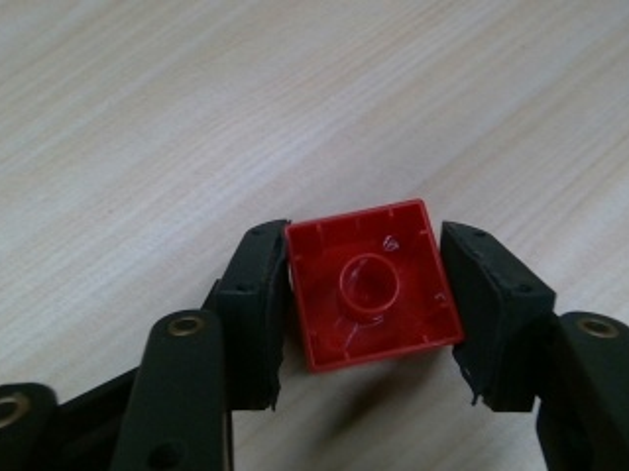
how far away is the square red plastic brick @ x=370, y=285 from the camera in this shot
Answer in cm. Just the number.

9.0

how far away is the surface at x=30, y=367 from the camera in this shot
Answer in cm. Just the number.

11.0

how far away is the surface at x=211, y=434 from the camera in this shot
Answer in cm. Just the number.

5.0

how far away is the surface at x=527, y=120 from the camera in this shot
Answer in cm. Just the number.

12.5

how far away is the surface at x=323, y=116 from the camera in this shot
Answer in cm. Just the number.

12.9

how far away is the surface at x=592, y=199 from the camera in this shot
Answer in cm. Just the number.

11.6

